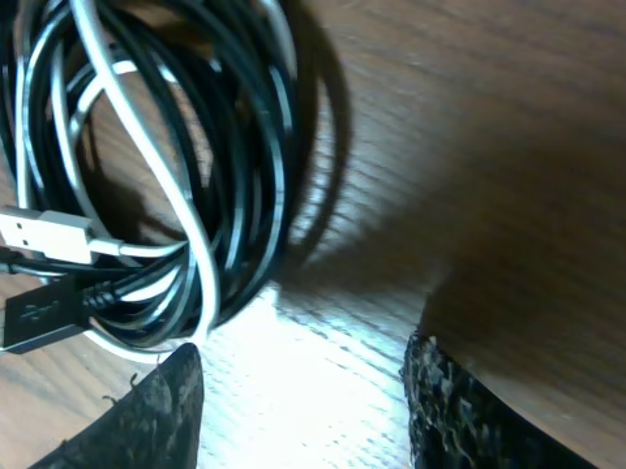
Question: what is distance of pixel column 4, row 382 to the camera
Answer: Approximately 16.8 cm.

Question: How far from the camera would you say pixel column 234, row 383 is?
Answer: Approximately 12.3 cm.

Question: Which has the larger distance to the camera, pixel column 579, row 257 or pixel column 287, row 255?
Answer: Pixel column 287, row 255.

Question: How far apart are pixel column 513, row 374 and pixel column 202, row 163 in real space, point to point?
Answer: Approximately 8.6 cm.

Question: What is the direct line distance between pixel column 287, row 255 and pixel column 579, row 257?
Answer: Approximately 6.2 cm.

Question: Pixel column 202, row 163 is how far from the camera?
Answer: Approximately 10.3 cm.

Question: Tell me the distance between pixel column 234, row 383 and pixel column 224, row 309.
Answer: Approximately 3.6 cm.

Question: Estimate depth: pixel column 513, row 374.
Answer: Approximately 9.4 cm.

